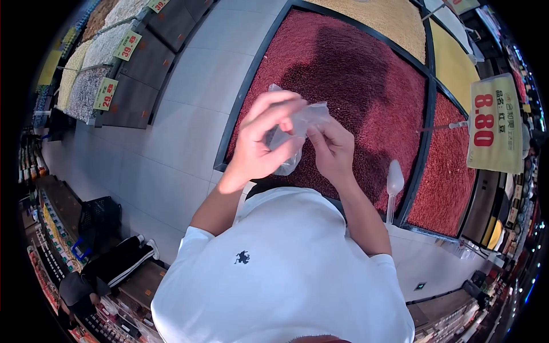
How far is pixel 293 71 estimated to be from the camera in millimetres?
470

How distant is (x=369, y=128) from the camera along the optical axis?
0.488 metres

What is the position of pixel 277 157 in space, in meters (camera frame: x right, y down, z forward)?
(-0.010, -0.035, 0.234)

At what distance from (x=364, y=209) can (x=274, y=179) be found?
0.331 meters

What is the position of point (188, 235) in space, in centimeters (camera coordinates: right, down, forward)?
(-20.3, 11.0, 31.5)

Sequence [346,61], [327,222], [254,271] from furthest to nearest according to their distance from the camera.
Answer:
1. [346,61]
2. [327,222]
3. [254,271]

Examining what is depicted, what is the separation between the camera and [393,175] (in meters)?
0.601

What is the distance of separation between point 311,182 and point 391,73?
53.5 cm

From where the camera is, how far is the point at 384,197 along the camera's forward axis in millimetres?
649

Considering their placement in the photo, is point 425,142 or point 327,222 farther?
point 425,142

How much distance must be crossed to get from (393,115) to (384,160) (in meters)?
0.182

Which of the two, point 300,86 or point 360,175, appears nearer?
point 300,86

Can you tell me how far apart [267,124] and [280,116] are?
0.018 m

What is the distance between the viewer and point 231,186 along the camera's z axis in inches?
11.07

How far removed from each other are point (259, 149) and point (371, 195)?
22.03 inches

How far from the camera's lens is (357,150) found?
52.5 centimetres

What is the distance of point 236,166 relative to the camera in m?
0.254

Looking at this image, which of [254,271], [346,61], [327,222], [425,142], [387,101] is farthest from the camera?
[425,142]

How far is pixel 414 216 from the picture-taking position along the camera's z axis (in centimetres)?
69.8

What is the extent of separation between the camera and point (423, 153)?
2.004 ft

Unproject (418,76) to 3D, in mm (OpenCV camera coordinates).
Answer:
(701, -563, 588)

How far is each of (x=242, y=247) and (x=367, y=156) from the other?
496 millimetres
